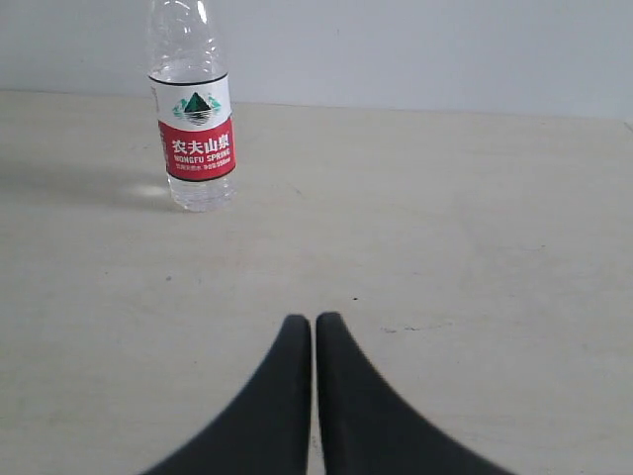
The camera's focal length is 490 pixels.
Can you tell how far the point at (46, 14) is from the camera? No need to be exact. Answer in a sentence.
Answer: It's about 627 mm away.
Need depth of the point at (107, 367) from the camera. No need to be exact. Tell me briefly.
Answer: Close to 314 mm.
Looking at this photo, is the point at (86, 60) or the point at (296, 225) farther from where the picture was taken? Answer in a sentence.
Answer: The more distant is the point at (86, 60).
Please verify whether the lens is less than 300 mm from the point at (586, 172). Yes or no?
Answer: no
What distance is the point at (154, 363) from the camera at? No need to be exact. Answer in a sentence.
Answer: That's 317 mm.
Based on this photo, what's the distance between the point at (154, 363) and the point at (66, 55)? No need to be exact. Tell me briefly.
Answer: Looks like 516 mm.
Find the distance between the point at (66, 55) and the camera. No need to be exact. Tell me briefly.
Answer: Depth: 660 mm.
